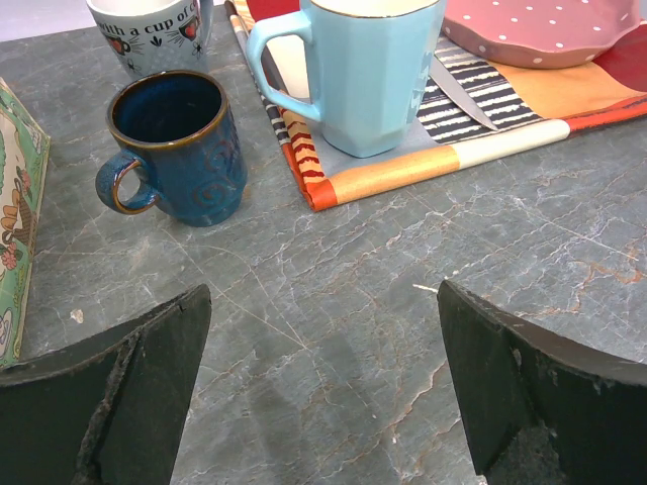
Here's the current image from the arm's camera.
[request] Do I correct left or right to get aligned with the pink dotted plate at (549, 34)?
[reply] right
[request] The navy mug, left or right of the fingertips, and how much? (Unit: mm) No need to be exact. Leave out the unit. Count right as positive.
[reply] -98
[request] Along the gripper's pointing direction, how far is the fingertip plane from the pink dotted plate? (Unit: mm) No need to be exact. Leave out the unit.
[reply] 300
